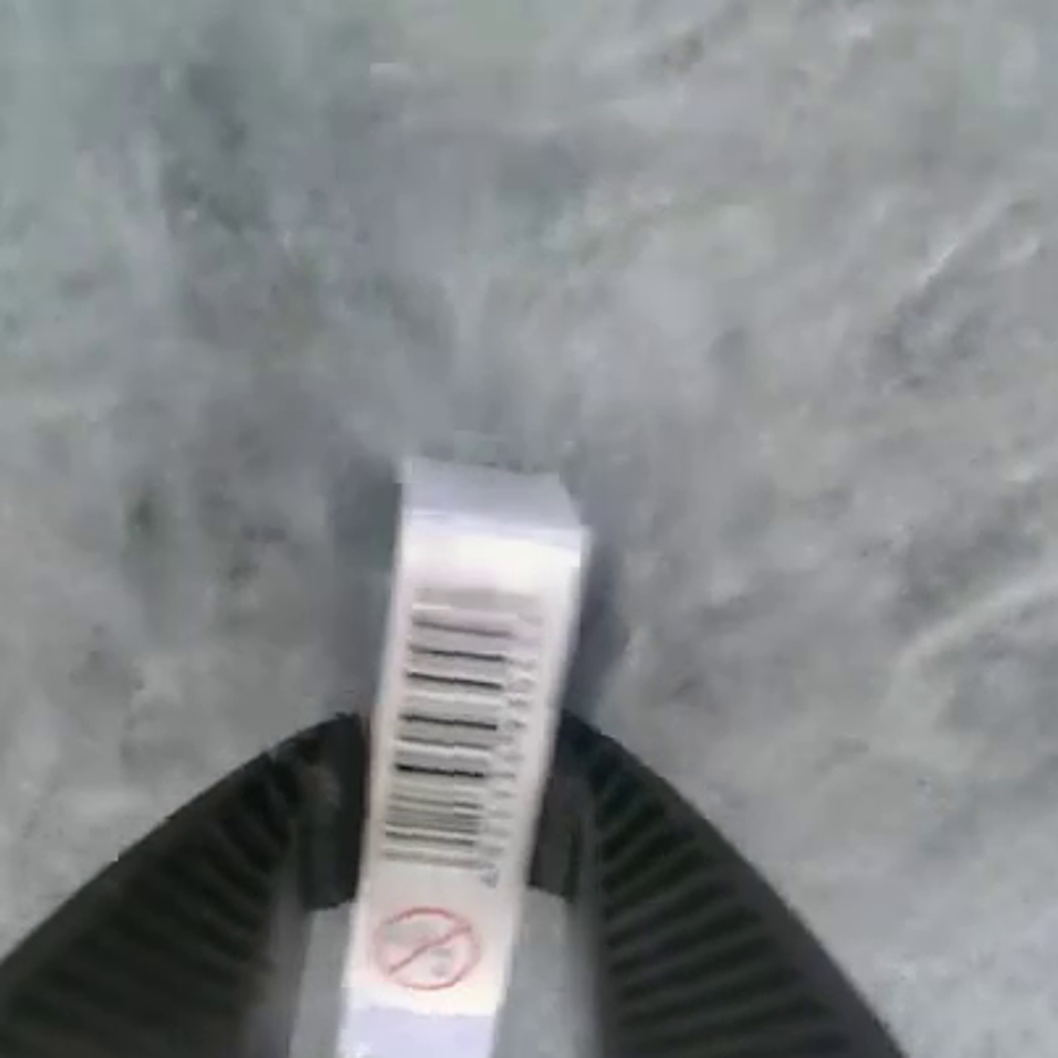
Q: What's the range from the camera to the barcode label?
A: about 4.1 inches
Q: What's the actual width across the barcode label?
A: about 0.4 inches
